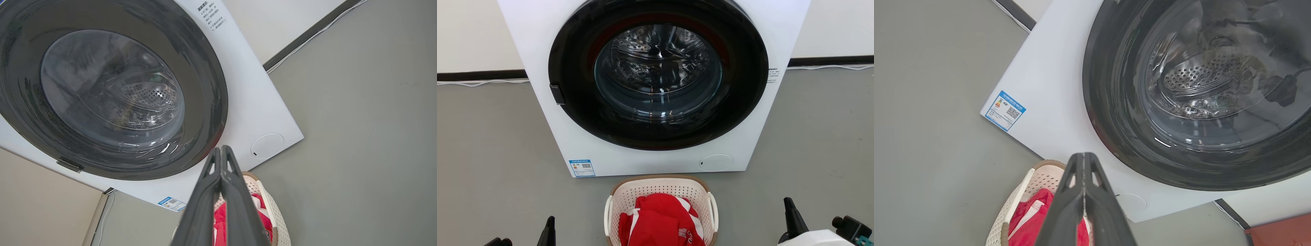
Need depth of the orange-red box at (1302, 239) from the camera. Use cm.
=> 96.5 cm
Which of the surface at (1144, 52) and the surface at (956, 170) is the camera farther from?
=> the surface at (956, 170)
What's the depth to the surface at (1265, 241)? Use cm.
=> 106.7 cm
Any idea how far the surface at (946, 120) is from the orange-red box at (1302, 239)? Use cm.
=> 151.6 cm
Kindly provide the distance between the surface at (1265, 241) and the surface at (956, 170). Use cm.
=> 142.3 cm
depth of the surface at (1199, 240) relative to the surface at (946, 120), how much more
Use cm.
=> 45.4 cm
